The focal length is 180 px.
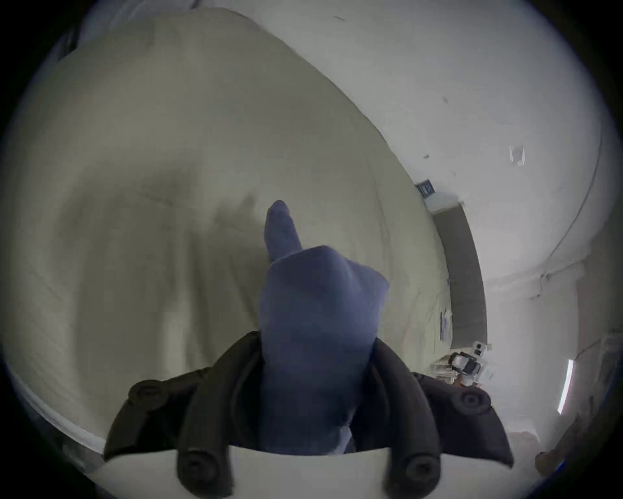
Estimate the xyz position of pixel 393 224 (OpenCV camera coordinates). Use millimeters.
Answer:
(237, -73, 497)

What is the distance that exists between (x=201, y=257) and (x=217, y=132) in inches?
5.75

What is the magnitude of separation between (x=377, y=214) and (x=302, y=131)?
25.2cm

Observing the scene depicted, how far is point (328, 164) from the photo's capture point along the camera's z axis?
31.3 centimetres

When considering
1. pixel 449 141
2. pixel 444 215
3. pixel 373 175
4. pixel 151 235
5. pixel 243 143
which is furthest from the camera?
pixel 444 215

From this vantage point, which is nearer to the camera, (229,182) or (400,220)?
(229,182)

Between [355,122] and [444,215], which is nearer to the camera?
[355,122]

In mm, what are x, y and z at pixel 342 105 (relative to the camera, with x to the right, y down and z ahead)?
(108, -508, 511)

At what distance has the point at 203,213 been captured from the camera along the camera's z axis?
148mm

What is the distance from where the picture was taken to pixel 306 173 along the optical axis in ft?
0.859

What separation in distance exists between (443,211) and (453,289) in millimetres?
702

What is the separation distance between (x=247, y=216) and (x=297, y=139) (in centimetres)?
17.6

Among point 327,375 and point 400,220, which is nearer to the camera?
point 327,375

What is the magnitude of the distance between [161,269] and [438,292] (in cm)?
114.0

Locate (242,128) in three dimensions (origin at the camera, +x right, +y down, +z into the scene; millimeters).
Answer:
(-89, -156, 193)

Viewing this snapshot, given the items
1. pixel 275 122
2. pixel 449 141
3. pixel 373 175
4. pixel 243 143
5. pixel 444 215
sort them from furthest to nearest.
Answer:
pixel 444 215 > pixel 449 141 > pixel 373 175 > pixel 275 122 > pixel 243 143

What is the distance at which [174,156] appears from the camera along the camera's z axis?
5.11 inches

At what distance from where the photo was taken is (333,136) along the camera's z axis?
365 mm

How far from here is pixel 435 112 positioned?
670mm

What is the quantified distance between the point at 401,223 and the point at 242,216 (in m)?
0.546

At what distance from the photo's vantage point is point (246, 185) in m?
0.185

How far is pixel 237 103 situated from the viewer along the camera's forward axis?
0.190 m

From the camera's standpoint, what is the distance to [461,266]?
3.568ft
